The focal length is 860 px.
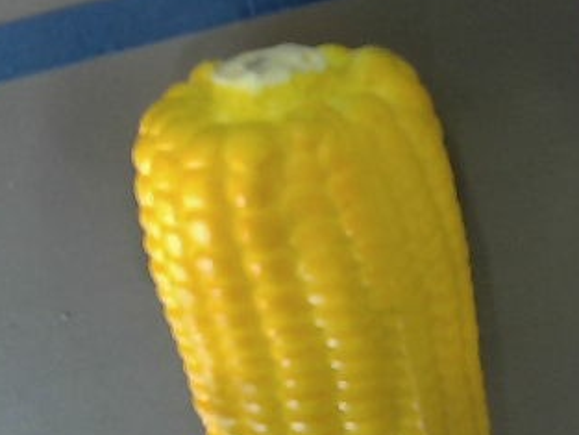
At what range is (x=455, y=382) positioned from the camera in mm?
142

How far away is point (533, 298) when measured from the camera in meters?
0.183

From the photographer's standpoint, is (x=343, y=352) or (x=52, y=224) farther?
(x=52, y=224)

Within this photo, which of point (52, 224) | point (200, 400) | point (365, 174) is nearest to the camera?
point (365, 174)

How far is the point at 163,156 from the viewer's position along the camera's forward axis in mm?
126

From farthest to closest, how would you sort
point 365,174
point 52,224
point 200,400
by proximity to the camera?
point 52,224
point 200,400
point 365,174

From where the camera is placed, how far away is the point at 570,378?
0.193 m

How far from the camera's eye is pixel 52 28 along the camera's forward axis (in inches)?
5.89

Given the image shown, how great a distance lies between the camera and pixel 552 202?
0.565ft

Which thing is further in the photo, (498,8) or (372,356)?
(498,8)

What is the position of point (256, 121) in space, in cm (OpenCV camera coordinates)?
(-0.5, -1.4, 12.2)

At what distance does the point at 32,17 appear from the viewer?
149mm

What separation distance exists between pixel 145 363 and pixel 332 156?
82 millimetres

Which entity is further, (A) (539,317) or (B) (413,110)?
(A) (539,317)

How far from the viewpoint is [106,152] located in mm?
161

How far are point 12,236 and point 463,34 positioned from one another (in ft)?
0.306

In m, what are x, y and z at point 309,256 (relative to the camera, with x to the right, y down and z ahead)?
(0.003, 0.005, 0.122)

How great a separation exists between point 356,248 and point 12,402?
0.097 m

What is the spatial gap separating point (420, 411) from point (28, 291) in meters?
0.082

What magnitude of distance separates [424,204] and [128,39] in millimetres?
61

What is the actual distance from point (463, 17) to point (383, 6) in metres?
0.015

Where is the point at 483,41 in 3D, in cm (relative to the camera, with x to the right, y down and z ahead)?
(3.6, -3.3, 15.6)

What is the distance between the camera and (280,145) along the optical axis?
4.71 inches
